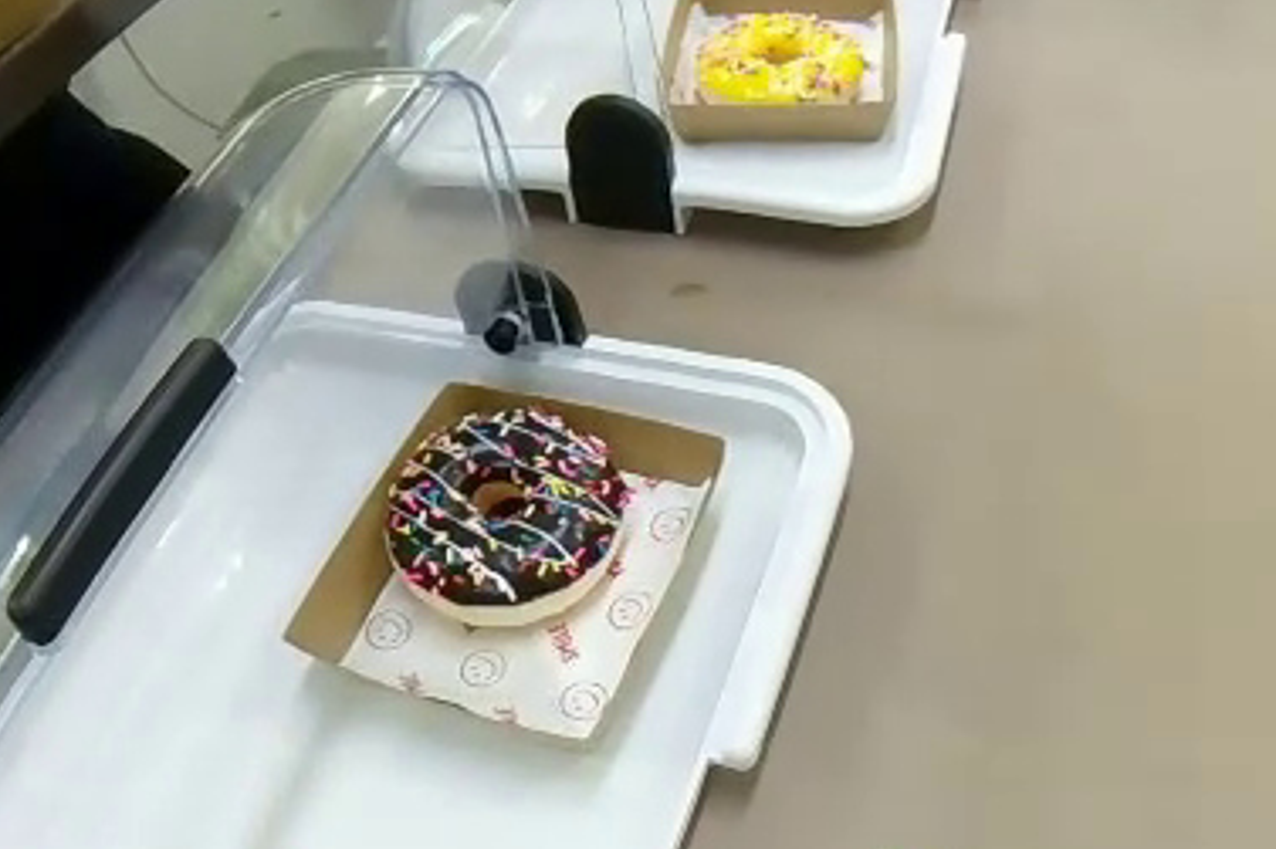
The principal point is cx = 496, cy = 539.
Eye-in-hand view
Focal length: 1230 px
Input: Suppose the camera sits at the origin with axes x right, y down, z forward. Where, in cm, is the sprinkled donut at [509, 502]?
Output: [0.5, -1.4, 47.5]
